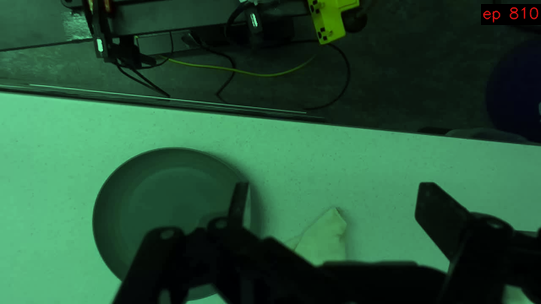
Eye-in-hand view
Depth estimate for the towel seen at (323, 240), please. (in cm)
48.2
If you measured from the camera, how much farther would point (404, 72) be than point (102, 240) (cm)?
80.0
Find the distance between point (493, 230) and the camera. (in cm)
11.0
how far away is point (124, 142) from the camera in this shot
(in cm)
47.3
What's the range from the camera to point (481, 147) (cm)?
49.8
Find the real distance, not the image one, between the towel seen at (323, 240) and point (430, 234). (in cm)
35.0
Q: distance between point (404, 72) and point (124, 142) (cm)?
116.0
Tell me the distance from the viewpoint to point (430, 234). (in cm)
14.6
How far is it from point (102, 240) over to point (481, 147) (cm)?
61.6
